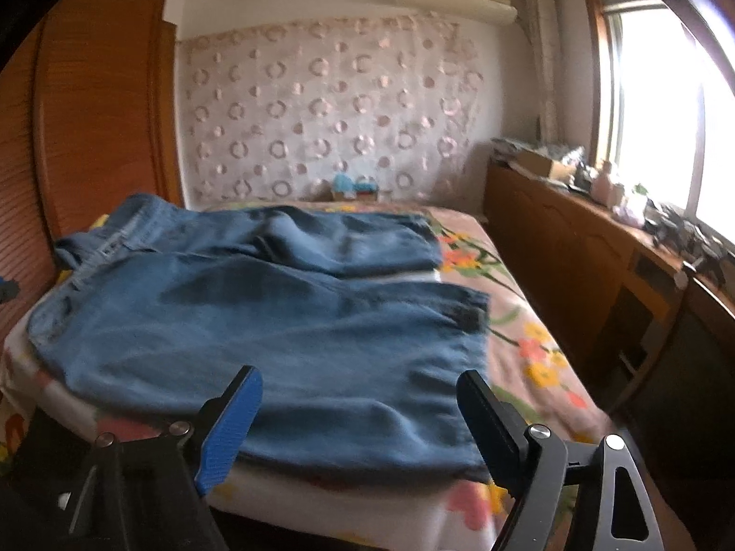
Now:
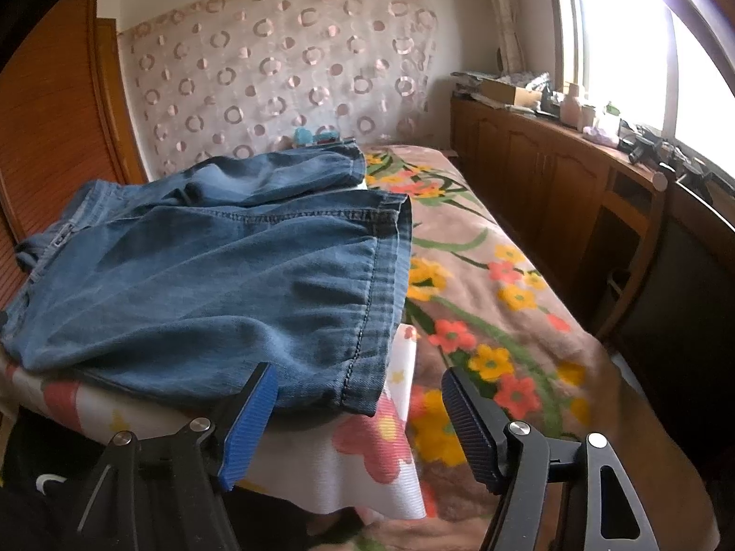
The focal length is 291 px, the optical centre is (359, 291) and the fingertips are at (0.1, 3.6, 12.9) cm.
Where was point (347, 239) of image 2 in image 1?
[441, 331]
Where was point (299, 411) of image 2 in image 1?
[424, 481]
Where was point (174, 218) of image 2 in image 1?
[266, 275]
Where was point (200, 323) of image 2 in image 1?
[330, 403]
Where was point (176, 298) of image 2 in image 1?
[282, 364]
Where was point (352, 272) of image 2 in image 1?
[453, 365]
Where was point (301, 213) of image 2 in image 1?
[398, 298]
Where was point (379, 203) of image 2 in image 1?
[466, 299]
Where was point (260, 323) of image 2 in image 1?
[389, 408]
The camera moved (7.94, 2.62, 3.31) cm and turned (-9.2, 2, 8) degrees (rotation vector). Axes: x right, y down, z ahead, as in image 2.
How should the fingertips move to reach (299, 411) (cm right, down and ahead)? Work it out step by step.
Same point in image 1: (424, 481)
Lens distortion: too large to triangulate
Depth: about 13.5 cm
Right of the camera: about -3.0 cm
Down from the camera: about 6.0 cm
Offset = (right, down, depth) - fingertips = (-3.0, 6.0, 13.5) - (0.1, 3.6, 12.9) = (-3.1, 2.4, 0.6) cm
Between the fingers? no
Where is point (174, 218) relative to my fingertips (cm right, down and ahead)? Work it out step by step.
Same point in image 1: (266, 275)
Lens distortion: too large to triangulate
Depth: about 25.1 cm
Right of the camera: about -19.2 cm
Down from the camera: about -7.6 cm
Offset = (right, down, depth) - fingertips = (-19.2, -7.6, 25.1) - (0.1, 3.6, 12.9) = (-19.3, -11.2, 12.2) cm
Between the fingers? no
